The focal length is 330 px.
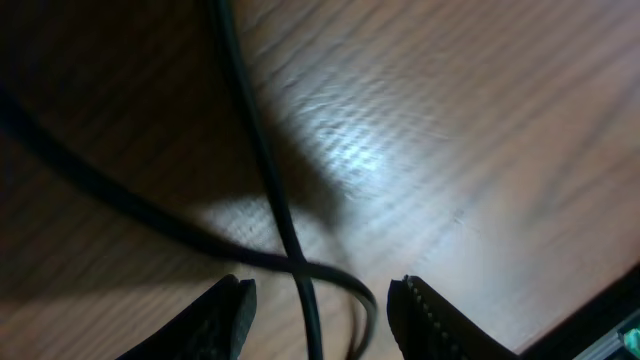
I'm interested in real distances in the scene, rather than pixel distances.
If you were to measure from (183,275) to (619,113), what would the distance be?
0.177 meters

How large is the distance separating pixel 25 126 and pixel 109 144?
14 millimetres

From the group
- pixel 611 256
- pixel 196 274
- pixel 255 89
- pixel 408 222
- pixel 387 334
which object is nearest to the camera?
pixel 255 89

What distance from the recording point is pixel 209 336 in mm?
74

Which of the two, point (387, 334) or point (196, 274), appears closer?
point (196, 274)

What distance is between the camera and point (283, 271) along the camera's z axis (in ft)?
0.356

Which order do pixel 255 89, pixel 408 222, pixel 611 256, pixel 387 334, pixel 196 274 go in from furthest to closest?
pixel 611 256
pixel 387 334
pixel 408 222
pixel 196 274
pixel 255 89

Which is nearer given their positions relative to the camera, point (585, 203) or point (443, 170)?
point (443, 170)

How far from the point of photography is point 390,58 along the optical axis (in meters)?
0.083

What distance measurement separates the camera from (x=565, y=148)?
0.132m

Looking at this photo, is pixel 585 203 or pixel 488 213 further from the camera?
pixel 585 203

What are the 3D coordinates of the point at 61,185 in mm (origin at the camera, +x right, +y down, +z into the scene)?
(-57, 1, 70)

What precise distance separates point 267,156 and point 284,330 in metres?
0.075

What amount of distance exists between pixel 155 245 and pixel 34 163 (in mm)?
32

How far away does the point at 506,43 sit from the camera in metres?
0.094

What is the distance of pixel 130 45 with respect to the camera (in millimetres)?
62

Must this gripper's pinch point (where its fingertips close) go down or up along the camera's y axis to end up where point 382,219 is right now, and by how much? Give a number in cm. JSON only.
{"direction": "up", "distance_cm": 2.0}

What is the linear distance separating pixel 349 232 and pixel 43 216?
0.082 metres

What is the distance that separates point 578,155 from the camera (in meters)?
0.138

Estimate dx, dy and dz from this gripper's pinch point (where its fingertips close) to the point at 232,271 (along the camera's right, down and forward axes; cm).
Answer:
(-2.7, -0.6, 0.5)

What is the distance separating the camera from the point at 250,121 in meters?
0.078

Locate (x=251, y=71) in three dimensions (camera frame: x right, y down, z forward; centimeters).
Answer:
(-1.6, -2.5, 7.3)

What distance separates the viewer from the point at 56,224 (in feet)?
0.242

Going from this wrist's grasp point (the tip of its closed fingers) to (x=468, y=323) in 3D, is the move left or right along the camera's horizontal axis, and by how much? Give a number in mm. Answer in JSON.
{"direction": "right", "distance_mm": 31}

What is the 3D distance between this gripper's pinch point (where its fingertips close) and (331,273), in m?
0.023

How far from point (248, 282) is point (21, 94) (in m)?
0.070

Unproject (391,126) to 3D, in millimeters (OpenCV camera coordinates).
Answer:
(20, -16, 94)
